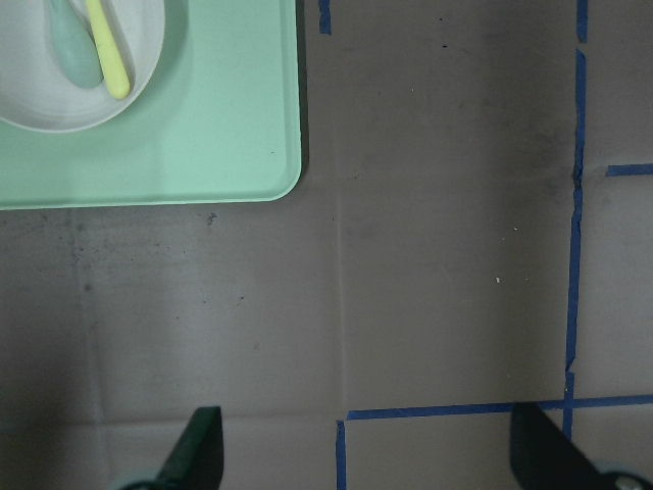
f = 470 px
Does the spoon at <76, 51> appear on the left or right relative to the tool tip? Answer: left
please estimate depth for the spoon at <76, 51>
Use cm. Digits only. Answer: 42.2
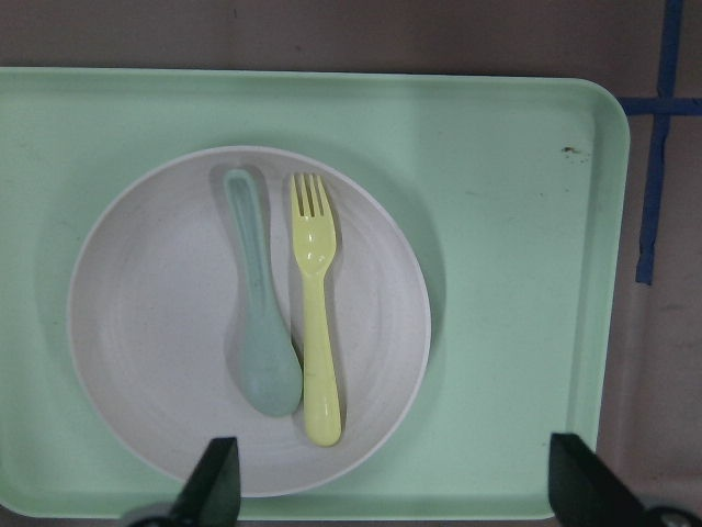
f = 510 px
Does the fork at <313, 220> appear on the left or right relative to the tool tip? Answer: left
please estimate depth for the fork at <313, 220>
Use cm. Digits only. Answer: 28.6
